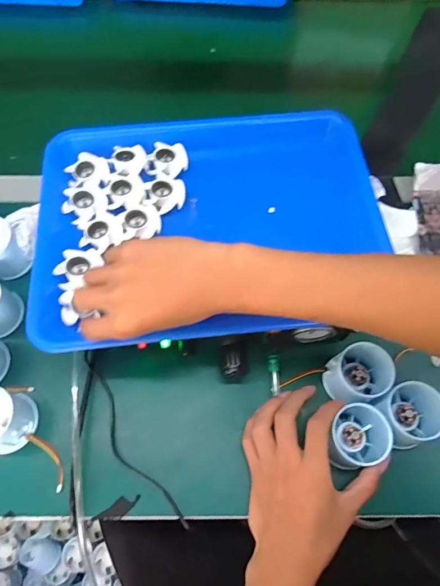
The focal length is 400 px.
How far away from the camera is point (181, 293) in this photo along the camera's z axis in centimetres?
28.6

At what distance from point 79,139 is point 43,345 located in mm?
235

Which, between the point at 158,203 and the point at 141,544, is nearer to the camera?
the point at 158,203

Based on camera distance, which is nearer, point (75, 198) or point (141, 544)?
point (75, 198)

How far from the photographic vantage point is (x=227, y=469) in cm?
37.6

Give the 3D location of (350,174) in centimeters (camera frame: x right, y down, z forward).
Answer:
(13.6, -12.3, 41.3)

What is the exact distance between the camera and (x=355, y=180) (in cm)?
41.0

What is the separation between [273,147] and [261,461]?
32.5cm

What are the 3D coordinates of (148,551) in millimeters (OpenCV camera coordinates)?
(-92, 335, 516)

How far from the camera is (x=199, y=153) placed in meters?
0.446

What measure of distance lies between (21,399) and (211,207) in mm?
273

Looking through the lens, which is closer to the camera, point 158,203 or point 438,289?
point 438,289

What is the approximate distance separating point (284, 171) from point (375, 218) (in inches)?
4.29

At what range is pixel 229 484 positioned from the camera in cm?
37.1

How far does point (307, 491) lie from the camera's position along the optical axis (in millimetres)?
328

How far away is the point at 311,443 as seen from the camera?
33.8cm

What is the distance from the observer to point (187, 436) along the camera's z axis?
386mm

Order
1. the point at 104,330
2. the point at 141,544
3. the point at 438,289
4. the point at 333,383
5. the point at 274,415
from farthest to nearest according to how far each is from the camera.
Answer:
the point at 141,544, the point at 333,383, the point at 274,415, the point at 104,330, the point at 438,289

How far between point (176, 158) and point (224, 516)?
0.361m

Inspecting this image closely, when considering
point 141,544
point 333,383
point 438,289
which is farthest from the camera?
point 141,544

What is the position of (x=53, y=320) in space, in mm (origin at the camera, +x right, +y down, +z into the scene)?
(-148, 25, 354)

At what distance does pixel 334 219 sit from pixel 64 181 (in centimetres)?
28.5

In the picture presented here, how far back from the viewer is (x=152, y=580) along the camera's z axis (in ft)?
1.651
